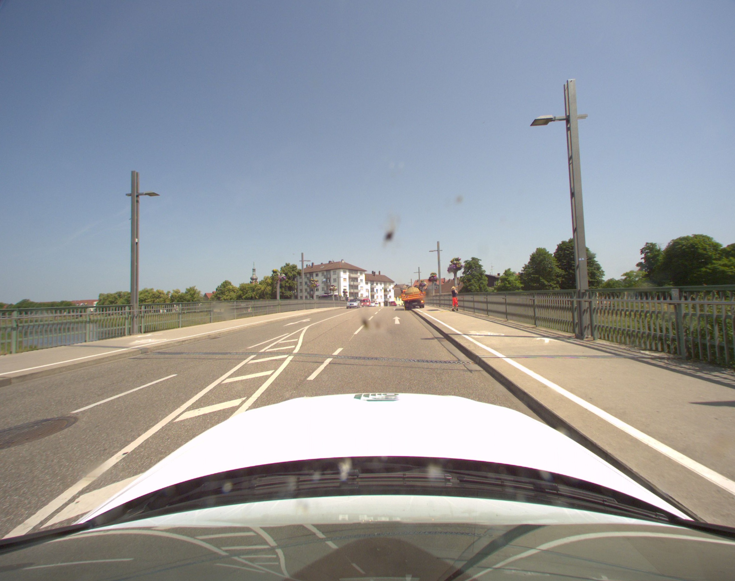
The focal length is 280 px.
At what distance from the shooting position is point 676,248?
77573 millimetres

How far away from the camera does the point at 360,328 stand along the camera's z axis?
40.8 feet

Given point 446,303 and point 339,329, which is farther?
point 446,303

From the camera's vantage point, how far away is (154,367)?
644 centimetres

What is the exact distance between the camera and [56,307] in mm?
8958

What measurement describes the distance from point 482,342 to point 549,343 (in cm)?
157

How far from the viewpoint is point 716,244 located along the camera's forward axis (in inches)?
2810

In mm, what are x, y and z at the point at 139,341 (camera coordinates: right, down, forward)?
(-8506, 1897, 10042)

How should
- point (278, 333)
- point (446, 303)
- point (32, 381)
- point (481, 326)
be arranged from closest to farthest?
point (32, 381), point (481, 326), point (278, 333), point (446, 303)

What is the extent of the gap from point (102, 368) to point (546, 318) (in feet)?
41.6

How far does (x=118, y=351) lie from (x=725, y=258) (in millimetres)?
118511

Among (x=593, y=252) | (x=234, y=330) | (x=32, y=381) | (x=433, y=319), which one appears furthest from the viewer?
(x=593, y=252)

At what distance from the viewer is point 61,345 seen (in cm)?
922

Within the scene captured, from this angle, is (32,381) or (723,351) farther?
(32,381)

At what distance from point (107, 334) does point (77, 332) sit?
971 mm

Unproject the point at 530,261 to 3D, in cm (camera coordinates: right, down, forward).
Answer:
(4358, -751, 7567)

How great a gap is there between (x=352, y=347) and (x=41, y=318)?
9731mm

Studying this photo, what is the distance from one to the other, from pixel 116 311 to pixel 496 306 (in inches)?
649

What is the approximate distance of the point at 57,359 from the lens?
7206mm

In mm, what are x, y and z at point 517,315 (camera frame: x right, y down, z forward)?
(5929, 1058, 11238)

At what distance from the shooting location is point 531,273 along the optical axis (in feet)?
238

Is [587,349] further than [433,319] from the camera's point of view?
No

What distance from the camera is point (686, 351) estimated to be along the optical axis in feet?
15.8
